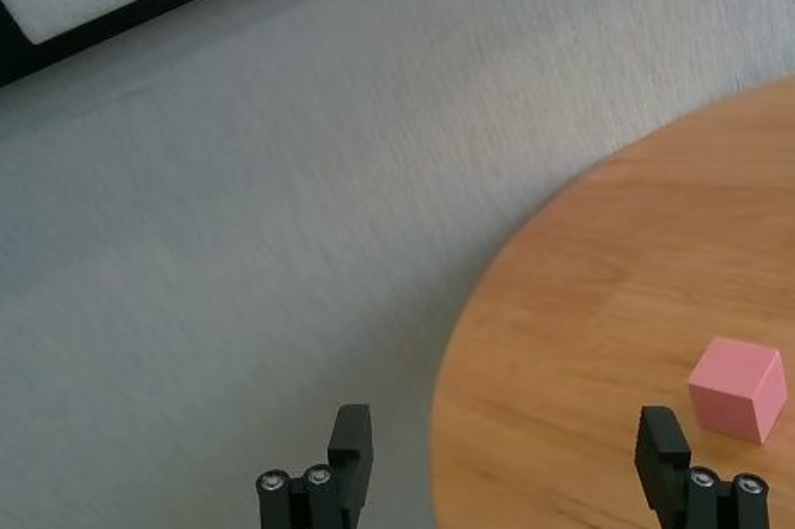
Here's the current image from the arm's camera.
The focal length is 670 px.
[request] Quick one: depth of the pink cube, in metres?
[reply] Around 0.286 meters.
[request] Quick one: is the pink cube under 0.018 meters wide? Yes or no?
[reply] No.
